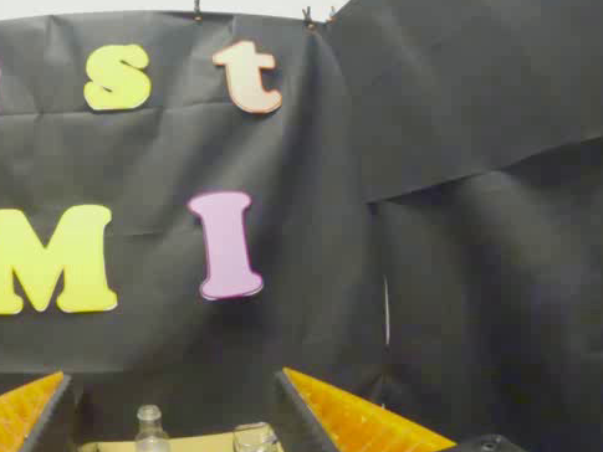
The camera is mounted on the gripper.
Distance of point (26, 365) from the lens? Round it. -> ~0.75 m.
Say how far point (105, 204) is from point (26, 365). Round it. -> ~0.52 m.
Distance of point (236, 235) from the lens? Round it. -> ~1.03 m.
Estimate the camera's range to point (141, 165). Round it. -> ~0.99 m.
